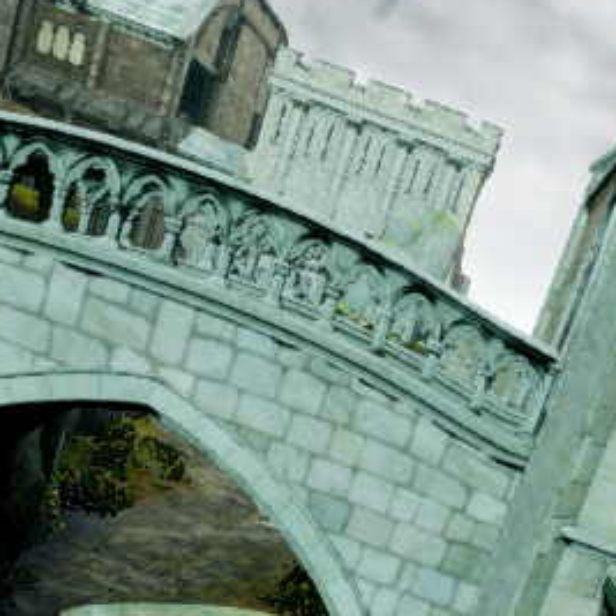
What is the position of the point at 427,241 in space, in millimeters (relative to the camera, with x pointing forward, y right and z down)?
(45265, 7292, -3845)

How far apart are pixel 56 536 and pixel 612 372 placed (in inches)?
536

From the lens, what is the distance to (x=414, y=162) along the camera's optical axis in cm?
4698

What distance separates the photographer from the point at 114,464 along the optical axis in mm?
22073

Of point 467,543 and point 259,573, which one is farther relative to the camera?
point 259,573

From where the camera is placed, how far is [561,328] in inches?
449

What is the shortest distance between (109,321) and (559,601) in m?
6.26

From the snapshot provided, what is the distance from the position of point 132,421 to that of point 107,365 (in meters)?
15.9

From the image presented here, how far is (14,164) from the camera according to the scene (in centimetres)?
1001

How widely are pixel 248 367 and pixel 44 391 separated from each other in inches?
97.7

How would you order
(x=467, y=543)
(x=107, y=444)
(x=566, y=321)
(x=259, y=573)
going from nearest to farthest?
(x=467, y=543) → (x=566, y=321) → (x=259, y=573) → (x=107, y=444)

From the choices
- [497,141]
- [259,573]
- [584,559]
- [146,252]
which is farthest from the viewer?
[497,141]

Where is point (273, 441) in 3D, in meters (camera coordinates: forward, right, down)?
(9.00, -0.40, 1.62)

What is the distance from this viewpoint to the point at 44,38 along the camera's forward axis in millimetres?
57433

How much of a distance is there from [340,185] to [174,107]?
9.99 metres

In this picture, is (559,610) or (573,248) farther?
(573,248)

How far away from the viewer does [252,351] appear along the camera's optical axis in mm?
9079

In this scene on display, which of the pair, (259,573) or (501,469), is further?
(259,573)

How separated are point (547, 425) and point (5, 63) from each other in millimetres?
39588

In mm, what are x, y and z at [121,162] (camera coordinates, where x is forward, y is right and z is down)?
(9701, -2039, -1556)

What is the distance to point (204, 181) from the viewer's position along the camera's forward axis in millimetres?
9412

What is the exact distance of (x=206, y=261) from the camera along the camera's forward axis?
41.5 ft

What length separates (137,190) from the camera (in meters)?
9.66
